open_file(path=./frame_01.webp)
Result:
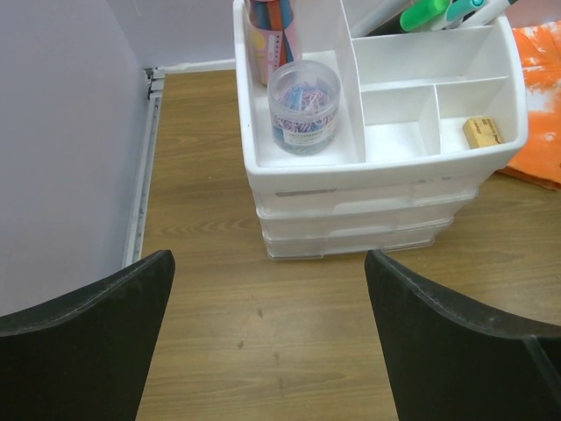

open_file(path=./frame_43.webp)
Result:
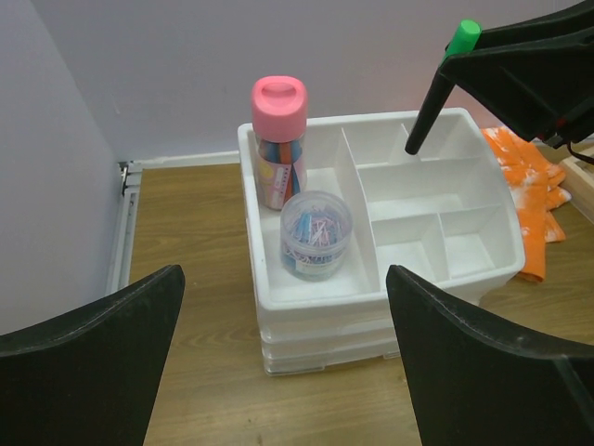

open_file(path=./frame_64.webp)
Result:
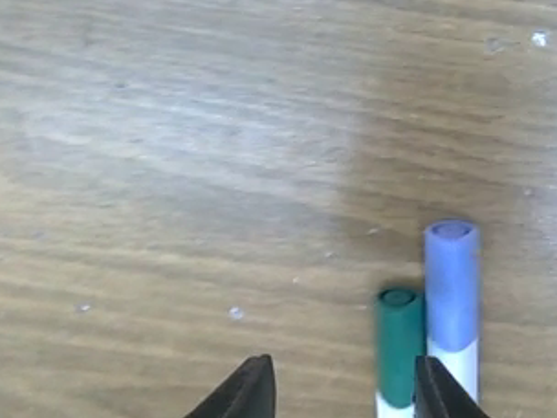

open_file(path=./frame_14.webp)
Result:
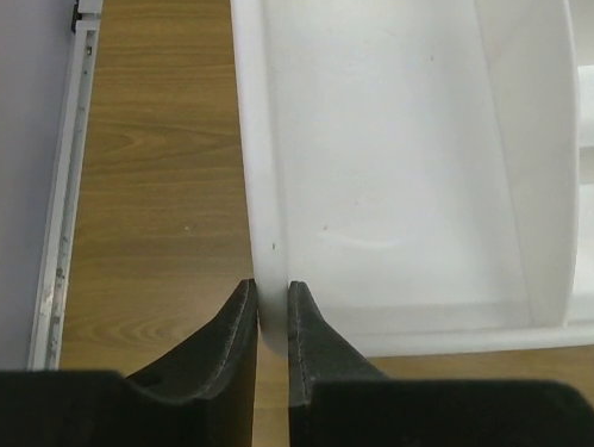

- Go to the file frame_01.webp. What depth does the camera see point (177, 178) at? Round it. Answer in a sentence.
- The camera sees point (177, 178) at a depth of 22 inches.
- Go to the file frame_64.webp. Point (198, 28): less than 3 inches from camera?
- no
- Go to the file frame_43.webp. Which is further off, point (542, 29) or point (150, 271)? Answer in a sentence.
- Between point (542, 29) and point (150, 271), the more distant from the lens is point (150, 271).
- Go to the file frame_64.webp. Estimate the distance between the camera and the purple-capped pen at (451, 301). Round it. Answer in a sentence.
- The z-distance from the camera to the purple-capped pen at (451, 301) is 7 inches.
